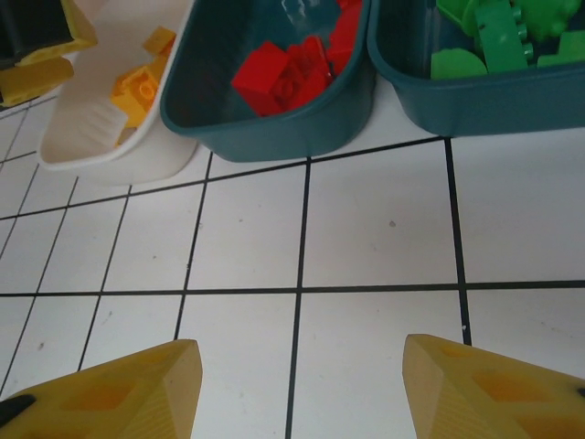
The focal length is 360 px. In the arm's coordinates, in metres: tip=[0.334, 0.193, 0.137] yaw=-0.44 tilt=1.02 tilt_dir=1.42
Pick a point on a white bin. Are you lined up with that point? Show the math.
White bin: at (110, 155)
Spot straight below the gripper: (400, 386)
Offset right in the picture ≈ -0.189 m
Offset up in the picture ≈ 0.173 m
Picture right, in the arm's axes = (cos(yaw), sin(yaw)) = (cos(-0.44), sin(-0.44)) = (0.905, -0.426)
Picture up, in the arm's axes = (-sin(yaw), cos(yaw)) = (0.426, 0.905)
Move = offset right × picture right + offset up × picture up = -0.189 × (0.905, -0.426) + 0.173 × (0.426, 0.905) = (-0.097, 0.237) m
Target = tip + move = (0.334, 0.193) + (-0.097, 0.237) = (0.237, 0.430) m
Distance to move = √((-0.097)² + 0.237²) = 0.256 m
Lined up (within 0.02 m)? 0.256 ≥ 0.02, so no
